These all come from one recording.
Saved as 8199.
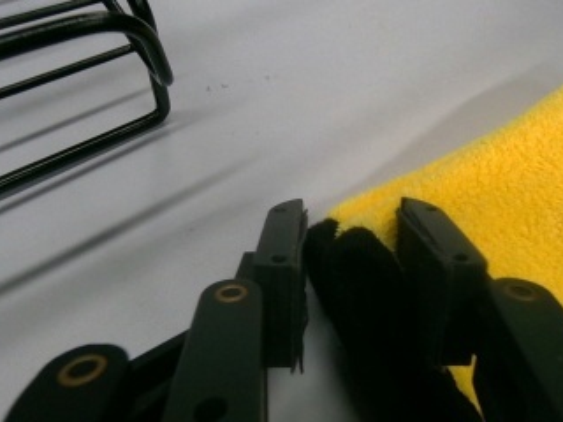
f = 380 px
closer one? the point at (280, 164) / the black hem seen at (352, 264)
The black hem seen at (352, 264).

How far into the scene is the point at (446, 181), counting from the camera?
9.7 cm.

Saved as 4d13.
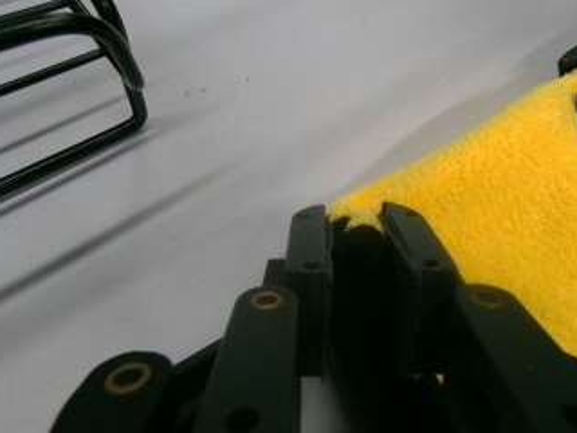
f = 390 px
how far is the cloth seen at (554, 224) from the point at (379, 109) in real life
7.0 cm.

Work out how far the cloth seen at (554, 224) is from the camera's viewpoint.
9.7 cm.

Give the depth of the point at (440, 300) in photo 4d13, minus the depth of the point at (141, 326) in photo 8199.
-3.3 cm.

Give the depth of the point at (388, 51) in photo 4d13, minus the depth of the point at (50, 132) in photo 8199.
3.3 cm.

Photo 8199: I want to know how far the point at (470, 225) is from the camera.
9.5 cm.

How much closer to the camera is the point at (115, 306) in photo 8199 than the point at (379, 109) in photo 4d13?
3.7 cm.

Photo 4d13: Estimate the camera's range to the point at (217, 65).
13.9 cm.

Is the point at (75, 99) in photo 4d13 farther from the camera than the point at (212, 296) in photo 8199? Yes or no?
Yes.

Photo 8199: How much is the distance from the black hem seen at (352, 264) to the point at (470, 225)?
3.5 cm.

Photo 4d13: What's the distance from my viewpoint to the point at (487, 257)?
9.8 cm.

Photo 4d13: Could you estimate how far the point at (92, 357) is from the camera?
9.7 cm.

